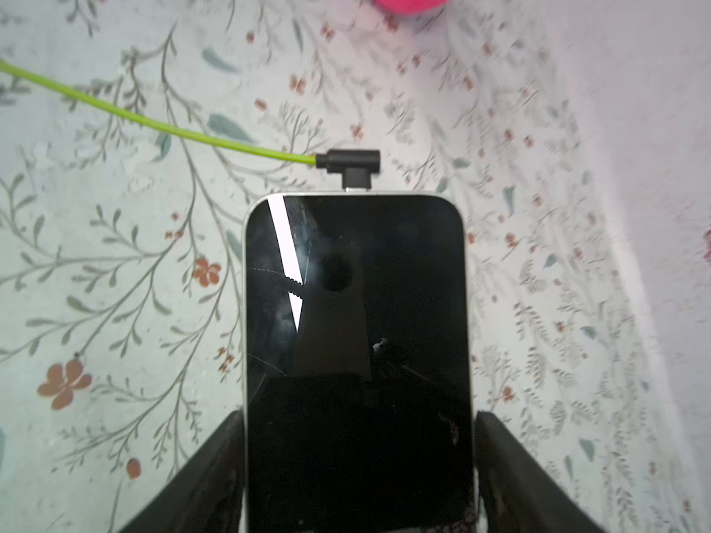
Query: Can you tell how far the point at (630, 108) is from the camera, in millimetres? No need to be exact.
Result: Around 418mm.
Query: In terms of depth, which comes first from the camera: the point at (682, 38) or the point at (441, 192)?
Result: The point at (441, 192).
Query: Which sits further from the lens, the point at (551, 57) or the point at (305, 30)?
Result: The point at (551, 57).
